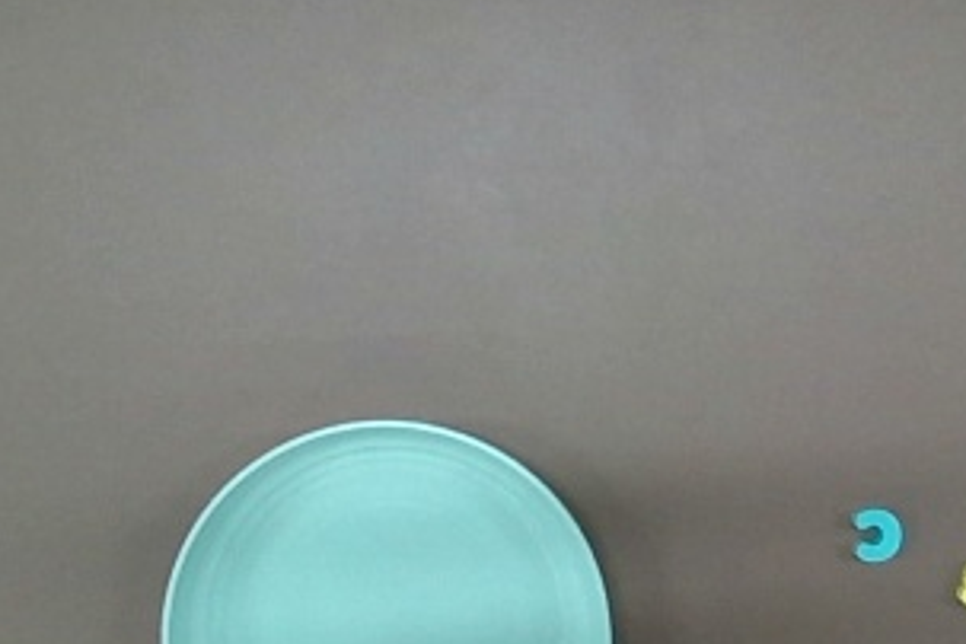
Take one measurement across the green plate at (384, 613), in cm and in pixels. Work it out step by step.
Physical size ~ 19.8 cm
Opposite edges: (164, 640), (610, 640)
Size in pixels = 610 - 164 = 446 px
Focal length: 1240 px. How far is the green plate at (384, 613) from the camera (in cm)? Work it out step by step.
Distance = focal length * physical size / size in pixels = 1240 * 19.8 / 446 = 55.0 cm
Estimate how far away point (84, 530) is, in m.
0.564
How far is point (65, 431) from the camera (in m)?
0.562
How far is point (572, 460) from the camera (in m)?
0.568
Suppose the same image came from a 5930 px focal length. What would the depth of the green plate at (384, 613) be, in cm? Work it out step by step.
Distance = focal length * physical size / size in pixels = 5930 * 19.8 / 446 = 263.3 cm
